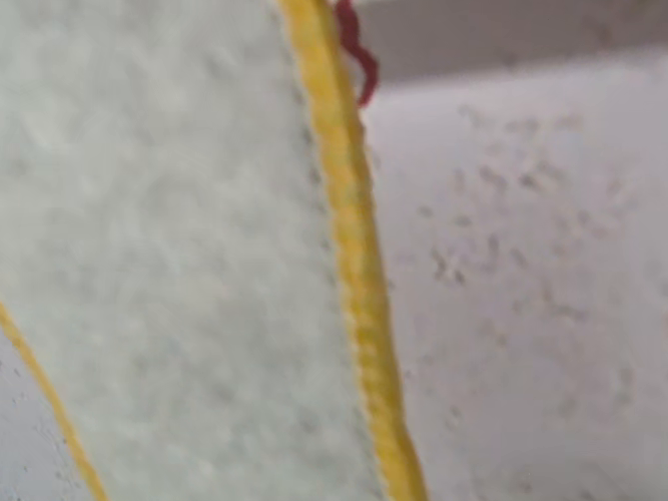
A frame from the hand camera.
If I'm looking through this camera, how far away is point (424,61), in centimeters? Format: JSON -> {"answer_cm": 20.2}
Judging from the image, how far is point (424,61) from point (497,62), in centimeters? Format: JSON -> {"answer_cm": 2.3}
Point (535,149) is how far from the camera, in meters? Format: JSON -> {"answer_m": 0.189}
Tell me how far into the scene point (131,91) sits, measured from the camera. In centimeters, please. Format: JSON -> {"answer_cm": 7.7}
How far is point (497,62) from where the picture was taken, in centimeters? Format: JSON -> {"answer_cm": 19.0}
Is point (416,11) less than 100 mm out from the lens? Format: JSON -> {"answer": false}
